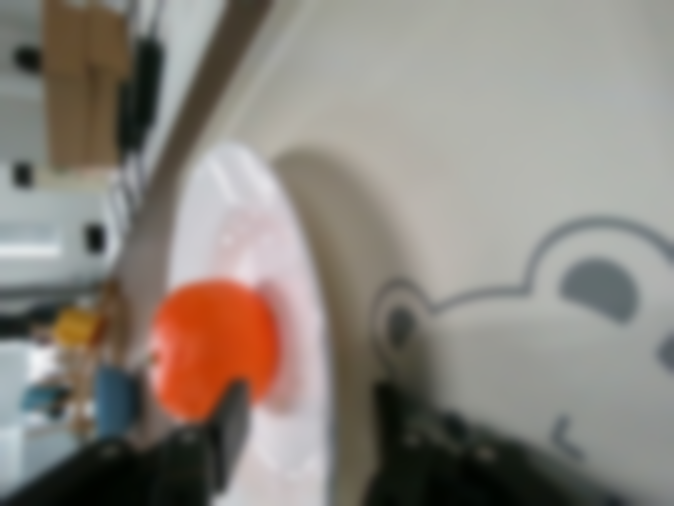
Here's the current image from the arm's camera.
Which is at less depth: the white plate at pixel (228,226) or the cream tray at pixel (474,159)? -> The cream tray.
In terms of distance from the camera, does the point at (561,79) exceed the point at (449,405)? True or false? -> False.
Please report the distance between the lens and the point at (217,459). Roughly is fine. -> About 12 cm.
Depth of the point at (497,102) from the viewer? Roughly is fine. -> About 12 cm.
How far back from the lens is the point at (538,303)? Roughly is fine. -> About 11 cm.
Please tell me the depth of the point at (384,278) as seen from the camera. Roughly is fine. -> About 16 cm.
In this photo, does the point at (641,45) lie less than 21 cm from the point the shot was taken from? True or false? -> True.
